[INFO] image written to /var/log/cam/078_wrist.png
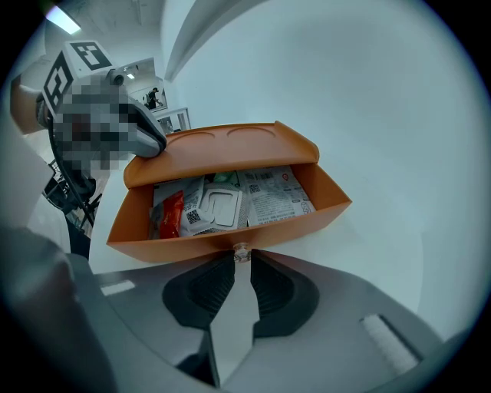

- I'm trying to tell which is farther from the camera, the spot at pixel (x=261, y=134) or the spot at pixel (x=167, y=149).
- the spot at pixel (x=261, y=134)
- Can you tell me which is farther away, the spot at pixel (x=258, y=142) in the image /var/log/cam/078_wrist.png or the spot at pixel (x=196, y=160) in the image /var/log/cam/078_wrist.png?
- the spot at pixel (x=258, y=142) in the image /var/log/cam/078_wrist.png
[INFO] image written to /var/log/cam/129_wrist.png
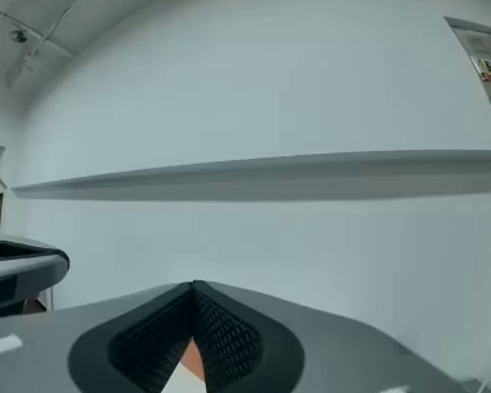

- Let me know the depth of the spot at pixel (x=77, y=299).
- 115.3 cm
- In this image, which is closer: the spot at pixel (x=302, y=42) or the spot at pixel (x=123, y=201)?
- the spot at pixel (x=302, y=42)
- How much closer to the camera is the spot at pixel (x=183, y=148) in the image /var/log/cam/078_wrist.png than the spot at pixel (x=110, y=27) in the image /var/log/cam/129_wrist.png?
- 112.3 cm
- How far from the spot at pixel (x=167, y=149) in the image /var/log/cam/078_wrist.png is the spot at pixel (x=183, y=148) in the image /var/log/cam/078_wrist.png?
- 3.0 cm
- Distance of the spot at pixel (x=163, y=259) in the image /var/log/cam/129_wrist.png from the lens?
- 99.3 cm
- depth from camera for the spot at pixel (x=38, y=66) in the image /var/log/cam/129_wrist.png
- 131.3 cm
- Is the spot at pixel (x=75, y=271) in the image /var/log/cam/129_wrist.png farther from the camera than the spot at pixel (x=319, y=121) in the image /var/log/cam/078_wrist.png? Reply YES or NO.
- YES
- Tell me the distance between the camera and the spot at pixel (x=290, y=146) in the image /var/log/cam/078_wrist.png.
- 15.8 cm
